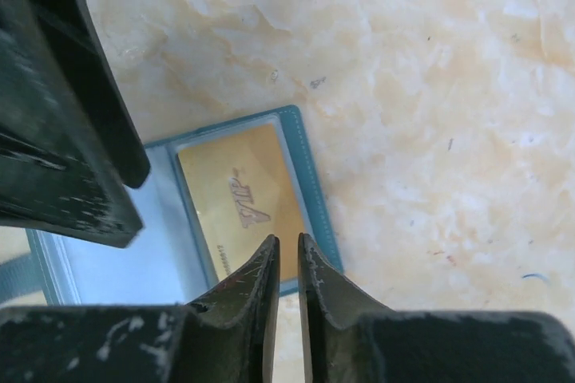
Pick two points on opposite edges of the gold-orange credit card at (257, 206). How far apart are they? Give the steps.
Physical size ≈ 5.5 cm
Opposite edges: (200, 225), (295, 195)
Apparent size = sqrt((295 - 200)^2 + (225 - 195)^2) = 100 px
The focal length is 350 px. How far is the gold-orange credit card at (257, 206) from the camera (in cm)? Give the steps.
Depth = focal length * physical size / apparent size = 350 * 5.5 / 100 = 19.2 cm
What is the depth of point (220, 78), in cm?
19.9
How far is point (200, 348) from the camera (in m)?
0.041
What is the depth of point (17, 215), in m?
0.101
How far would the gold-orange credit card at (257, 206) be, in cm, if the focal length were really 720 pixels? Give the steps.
Depth = focal length * physical size / apparent size = 720 * 5.5 / 100 = 39.6 cm
